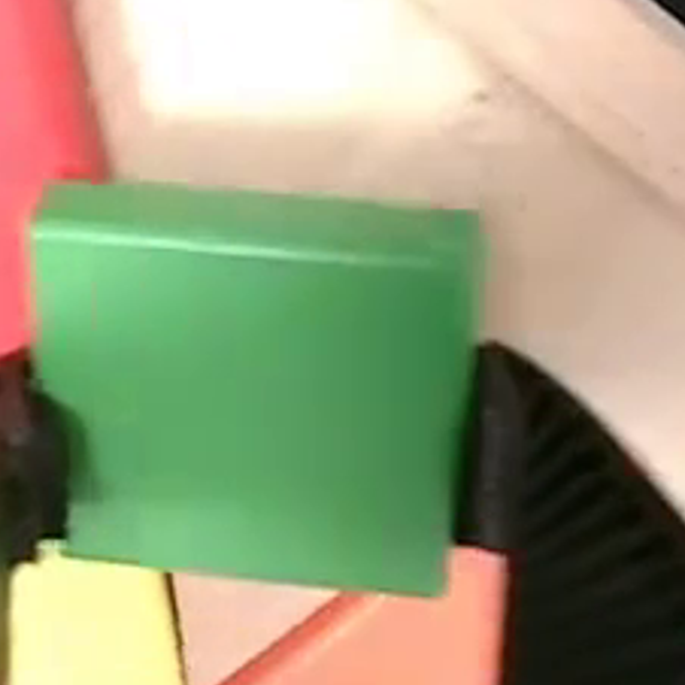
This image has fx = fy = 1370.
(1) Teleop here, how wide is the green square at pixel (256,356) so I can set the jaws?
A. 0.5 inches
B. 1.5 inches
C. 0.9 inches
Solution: B
